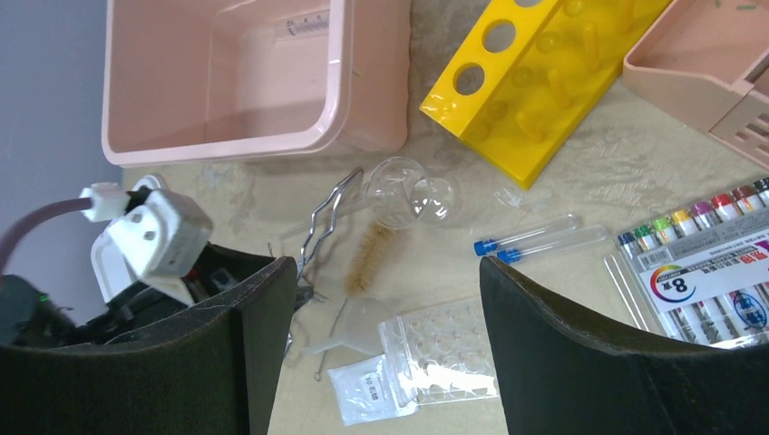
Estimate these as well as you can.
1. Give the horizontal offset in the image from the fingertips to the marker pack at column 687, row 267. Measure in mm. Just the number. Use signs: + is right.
201
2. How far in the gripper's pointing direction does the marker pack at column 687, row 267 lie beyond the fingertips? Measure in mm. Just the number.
59
